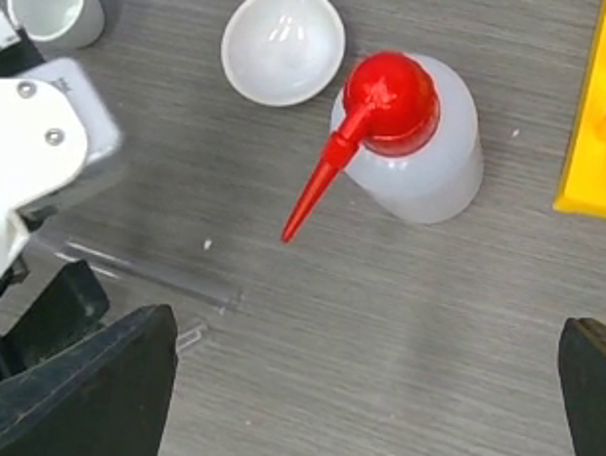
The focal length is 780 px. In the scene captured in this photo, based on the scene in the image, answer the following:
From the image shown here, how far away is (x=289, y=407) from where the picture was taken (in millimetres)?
402

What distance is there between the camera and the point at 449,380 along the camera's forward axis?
0.382 meters

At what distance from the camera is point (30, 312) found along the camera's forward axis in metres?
0.310

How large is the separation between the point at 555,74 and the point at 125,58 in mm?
238

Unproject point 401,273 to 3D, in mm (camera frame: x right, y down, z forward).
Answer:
(51, 23, 394)

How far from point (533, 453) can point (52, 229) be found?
287 mm

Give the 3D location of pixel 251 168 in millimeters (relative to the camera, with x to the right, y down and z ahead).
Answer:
(-27, -32, 422)

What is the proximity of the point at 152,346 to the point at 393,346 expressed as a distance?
0.869 ft

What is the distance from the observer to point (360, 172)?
0.302 metres

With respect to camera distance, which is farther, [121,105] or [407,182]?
[121,105]

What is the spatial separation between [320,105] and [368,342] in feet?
0.420

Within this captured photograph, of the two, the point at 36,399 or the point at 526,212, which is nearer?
the point at 36,399

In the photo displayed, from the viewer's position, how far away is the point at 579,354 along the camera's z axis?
131mm

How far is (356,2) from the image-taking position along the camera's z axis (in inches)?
16.41

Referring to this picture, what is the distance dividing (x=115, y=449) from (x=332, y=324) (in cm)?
28.5

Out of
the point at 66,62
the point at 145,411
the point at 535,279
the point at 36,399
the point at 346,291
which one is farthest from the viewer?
the point at 346,291

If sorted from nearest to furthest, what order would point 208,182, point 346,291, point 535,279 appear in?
point 535,279 → point 346,291 → point 208,182

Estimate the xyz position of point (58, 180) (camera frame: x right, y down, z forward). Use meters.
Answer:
(-0.077, -0.015, 0.254)

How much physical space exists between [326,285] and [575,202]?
0.434 feet

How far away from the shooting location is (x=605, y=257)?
0.368 metres

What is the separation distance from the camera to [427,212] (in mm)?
356

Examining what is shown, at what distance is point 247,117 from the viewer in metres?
0.425

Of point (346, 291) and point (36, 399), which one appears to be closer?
point (36, 399)
